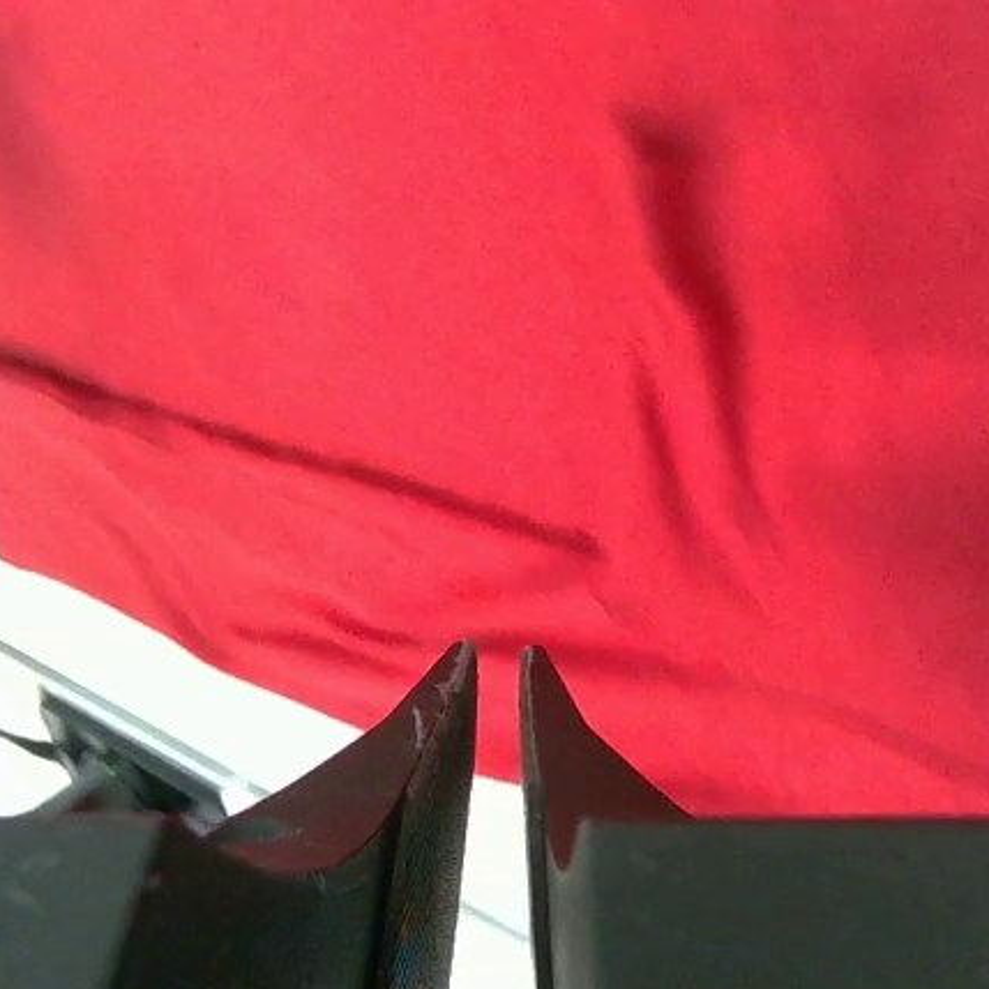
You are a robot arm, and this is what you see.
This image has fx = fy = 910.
the red cloth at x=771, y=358 side-to-side offset from the fingertips - 5.5 centimetres to the right
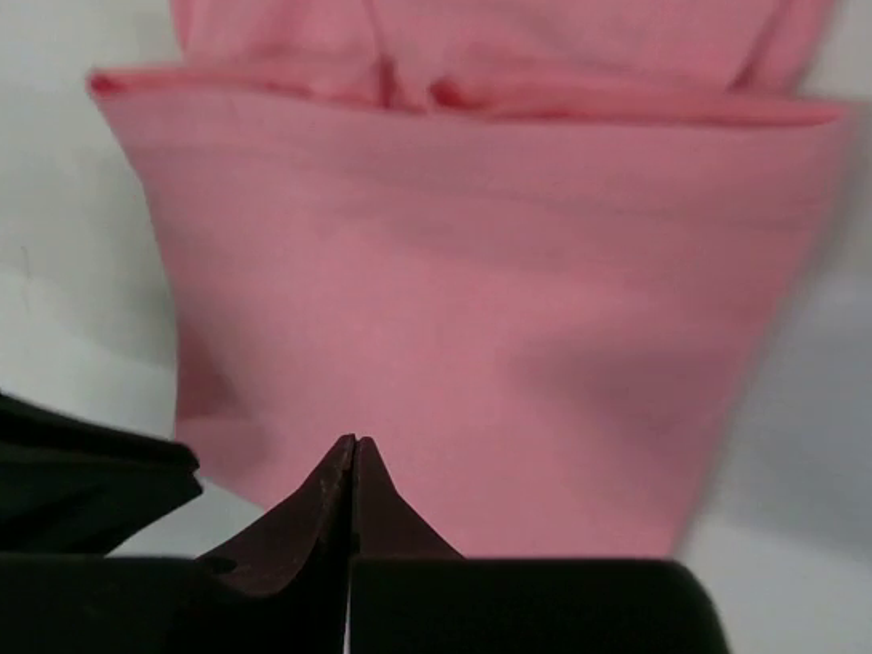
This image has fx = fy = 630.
the cloth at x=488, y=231 side-to-side offset from the fingertips - 4.0 centimetres to the right
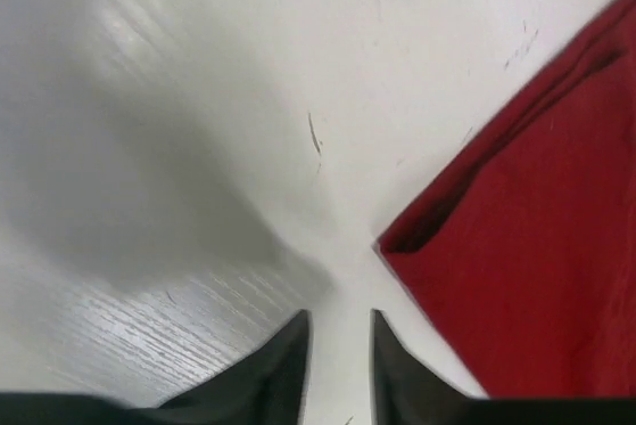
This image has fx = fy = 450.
the red cloth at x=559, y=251 side-to-side offset from the fingertips - 11.6 centimetres to the right
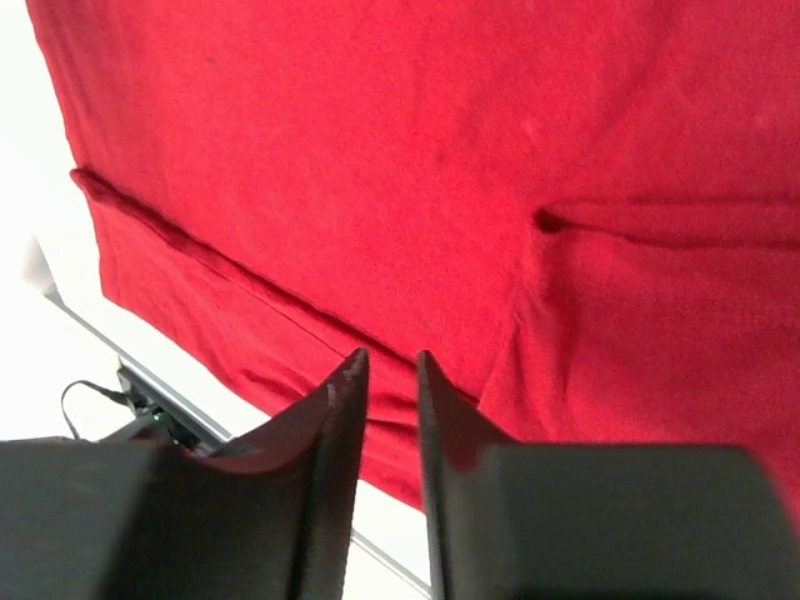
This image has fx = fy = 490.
the red cloth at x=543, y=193 side-to-side offset from the fingertips - 5.2 centimetres to the right
